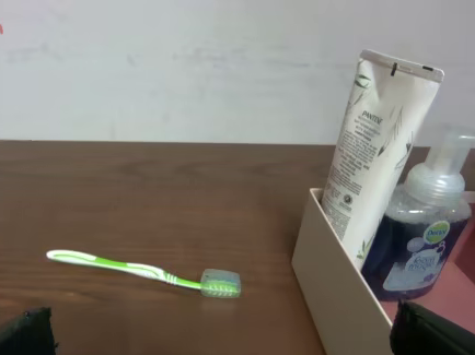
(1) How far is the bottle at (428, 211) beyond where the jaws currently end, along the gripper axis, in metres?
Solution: approx. 0.178m
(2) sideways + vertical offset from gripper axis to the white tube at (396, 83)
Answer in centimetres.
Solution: 12.1cm to the right and 3.7cm up
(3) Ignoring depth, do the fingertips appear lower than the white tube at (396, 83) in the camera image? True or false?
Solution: true
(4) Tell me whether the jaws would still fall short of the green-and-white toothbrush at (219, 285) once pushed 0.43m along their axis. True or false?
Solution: false
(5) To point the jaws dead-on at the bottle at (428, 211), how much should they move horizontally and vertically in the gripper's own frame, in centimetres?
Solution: 17.0cm to the right and 6.2cm down
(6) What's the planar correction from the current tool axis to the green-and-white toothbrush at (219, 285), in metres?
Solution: 0.004m to the right and 0.139m down
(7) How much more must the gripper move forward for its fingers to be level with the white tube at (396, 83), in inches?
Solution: approx. 6.9in
